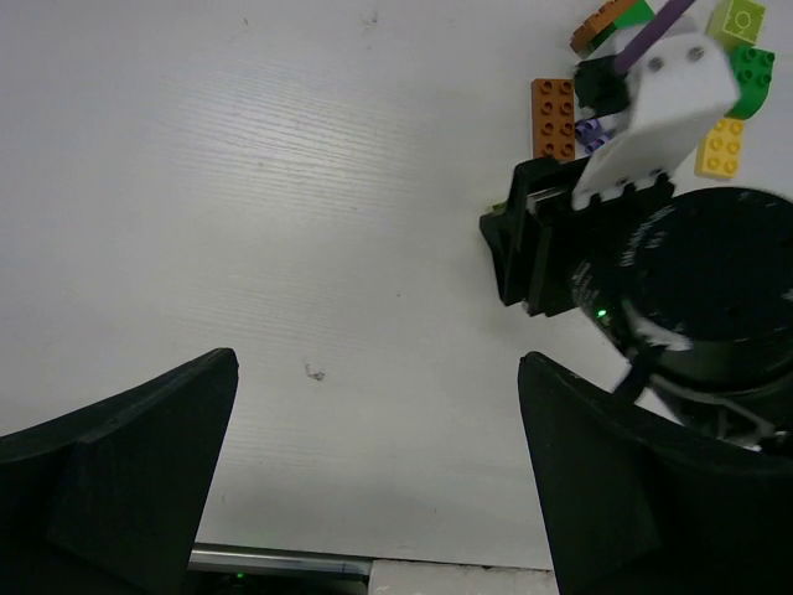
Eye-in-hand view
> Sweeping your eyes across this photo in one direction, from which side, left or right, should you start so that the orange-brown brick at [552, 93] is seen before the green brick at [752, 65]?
left
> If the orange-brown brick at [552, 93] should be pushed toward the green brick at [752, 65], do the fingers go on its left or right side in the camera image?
left
